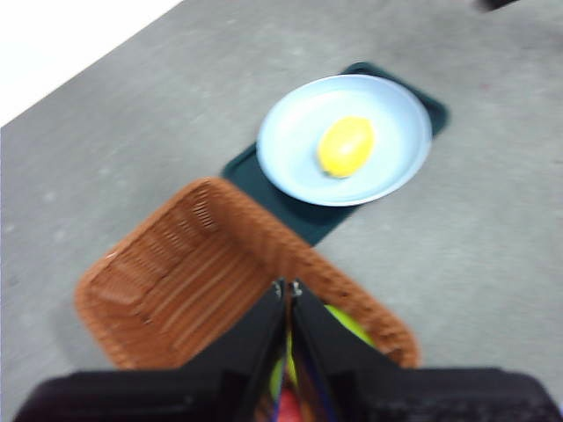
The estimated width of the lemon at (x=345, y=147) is 0.07 m.
